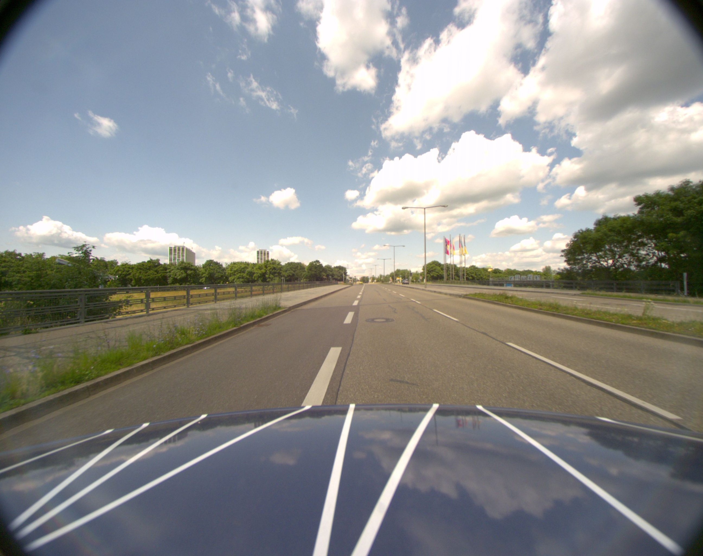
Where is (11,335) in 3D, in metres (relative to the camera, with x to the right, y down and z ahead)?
(-8.52, 1.36, 6.16)

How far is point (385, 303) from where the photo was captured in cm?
1554

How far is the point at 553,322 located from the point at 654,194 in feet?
74.9

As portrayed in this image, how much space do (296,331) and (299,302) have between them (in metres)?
7.98

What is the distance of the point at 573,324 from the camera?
25.6 ft

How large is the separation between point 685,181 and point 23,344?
117ft

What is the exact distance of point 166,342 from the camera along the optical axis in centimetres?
558

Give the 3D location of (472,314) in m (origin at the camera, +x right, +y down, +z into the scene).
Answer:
(4.94, 1.38, 10.22)

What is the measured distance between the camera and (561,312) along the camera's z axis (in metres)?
8.78

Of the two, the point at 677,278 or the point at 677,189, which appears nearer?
the point at 677,189

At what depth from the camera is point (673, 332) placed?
5.66 meters

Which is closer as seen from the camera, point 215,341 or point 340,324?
point 215,341

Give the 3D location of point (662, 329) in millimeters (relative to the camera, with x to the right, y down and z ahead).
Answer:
(7312, 1164, 5836)

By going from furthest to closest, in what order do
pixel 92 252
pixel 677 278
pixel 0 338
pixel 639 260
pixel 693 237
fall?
1. pixel 639 260
2. pixel 677 278
3. pixel 693 237
4. pixel 92 252
5. pixel 0 338

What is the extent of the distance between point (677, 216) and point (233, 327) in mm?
29269

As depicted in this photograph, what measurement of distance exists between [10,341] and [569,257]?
41987 millimetres

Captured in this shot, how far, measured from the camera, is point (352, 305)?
50.0 feet

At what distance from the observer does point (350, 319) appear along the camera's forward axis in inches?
401

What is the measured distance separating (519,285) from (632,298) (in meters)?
20.6

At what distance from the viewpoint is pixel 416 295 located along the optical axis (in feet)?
70.9

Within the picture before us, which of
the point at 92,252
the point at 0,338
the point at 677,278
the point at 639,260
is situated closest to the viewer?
the point at 0,338

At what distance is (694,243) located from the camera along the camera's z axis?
16.8 m

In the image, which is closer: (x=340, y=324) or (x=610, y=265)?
(x=340, y=324)
